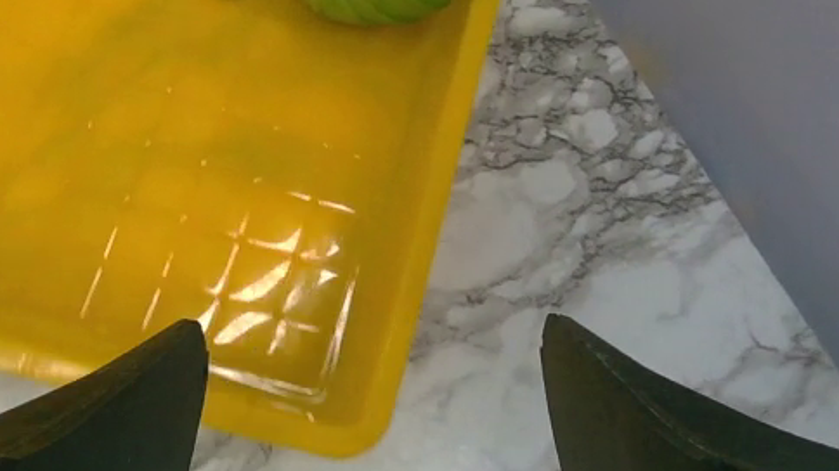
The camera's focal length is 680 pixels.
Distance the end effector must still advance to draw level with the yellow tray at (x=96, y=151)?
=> 142 millimetres
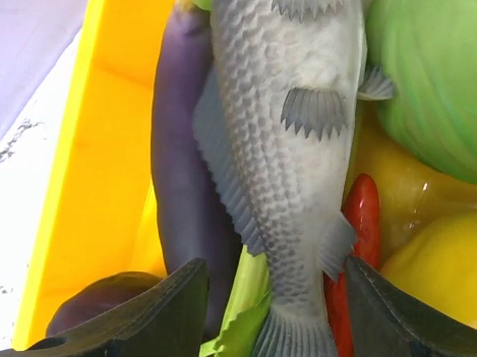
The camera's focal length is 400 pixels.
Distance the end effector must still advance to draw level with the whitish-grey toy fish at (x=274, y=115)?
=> 17 millimetres
